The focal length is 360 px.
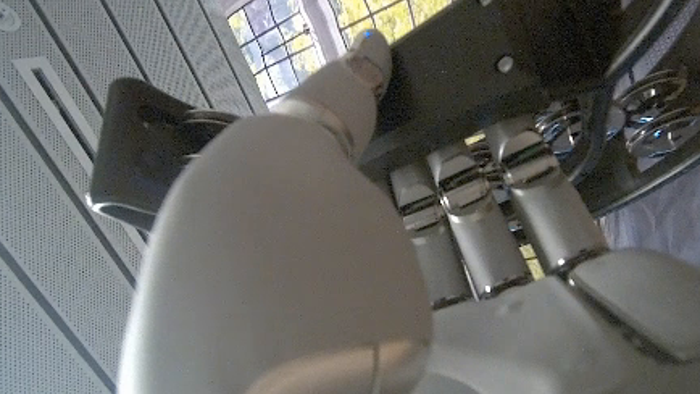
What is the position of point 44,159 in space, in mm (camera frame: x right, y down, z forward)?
(-801, -87, 1070)

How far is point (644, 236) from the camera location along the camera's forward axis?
52.7 centimetres

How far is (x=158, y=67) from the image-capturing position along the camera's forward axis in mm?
1446

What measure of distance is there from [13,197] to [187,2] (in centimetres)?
83.3

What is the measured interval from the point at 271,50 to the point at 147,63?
2.911ft

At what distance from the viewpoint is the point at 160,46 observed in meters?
1.469

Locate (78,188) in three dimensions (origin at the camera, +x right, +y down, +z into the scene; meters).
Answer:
(-0.748, -0.017, 1.107)

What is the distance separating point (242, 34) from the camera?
2.537 feet

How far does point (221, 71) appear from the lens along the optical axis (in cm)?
150.4

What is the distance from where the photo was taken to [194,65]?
1533mm

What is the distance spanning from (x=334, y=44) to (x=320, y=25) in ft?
0.127

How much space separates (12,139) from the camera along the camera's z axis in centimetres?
103.1

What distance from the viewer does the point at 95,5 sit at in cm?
129.5

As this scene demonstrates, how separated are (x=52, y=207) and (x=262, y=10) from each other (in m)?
0.777

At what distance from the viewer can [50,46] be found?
1.162m

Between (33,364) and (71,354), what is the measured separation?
0.072m

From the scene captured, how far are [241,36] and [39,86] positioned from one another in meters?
0.704

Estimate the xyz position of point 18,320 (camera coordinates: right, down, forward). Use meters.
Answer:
(-0.767, 0.270, 0.929)
